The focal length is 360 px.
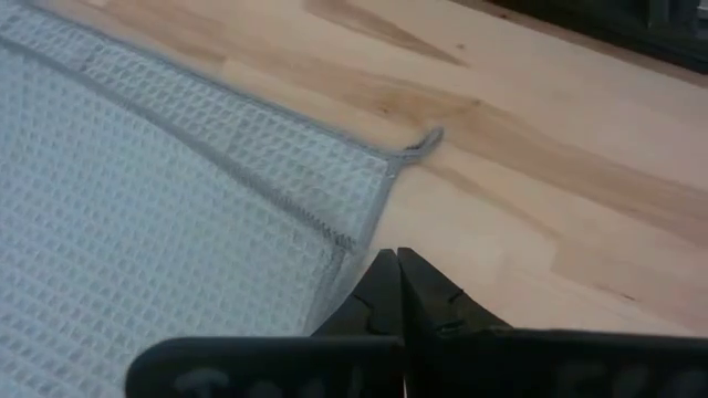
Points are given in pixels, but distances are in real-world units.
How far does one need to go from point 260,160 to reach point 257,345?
170 mm

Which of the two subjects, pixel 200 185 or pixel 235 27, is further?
pixel 235 27

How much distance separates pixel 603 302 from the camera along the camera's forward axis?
17.3 centimetres

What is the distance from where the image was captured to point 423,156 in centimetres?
19.3

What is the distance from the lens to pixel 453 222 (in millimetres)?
185

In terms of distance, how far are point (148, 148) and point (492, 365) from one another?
210 mm

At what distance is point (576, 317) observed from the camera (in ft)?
0.564

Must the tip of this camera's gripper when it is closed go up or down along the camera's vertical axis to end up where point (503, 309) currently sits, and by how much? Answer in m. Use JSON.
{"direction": "down", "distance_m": 0.034}

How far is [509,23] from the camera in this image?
8.36 inches

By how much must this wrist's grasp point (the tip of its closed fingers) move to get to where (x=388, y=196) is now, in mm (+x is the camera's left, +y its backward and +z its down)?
(-8, -80, -21)

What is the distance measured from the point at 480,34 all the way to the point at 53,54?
258 mm

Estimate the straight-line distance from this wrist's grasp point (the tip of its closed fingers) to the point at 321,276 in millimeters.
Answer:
78

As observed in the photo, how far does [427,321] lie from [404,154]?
13.6 cm

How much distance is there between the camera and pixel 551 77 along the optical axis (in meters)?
0.203

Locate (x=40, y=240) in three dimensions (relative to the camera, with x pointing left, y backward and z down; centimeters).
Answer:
(16.7, -18.9, 2.1)

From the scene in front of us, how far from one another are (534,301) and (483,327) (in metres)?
0.135

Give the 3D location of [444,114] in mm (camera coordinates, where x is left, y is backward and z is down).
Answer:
(-50, -199, -48)

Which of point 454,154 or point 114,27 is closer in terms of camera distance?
point 454,154

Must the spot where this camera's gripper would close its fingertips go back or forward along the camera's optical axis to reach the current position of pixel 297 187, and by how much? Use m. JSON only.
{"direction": "forward", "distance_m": 0.082}

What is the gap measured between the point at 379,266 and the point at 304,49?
0.542 feet

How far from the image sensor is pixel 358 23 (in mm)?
215

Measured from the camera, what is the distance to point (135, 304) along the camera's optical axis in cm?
17.9

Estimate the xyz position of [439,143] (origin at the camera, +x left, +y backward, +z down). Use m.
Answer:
(-0.047, -0.195, -0.031)

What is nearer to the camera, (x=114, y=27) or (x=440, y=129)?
(x=440, y=129)

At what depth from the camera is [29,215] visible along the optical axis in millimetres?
192
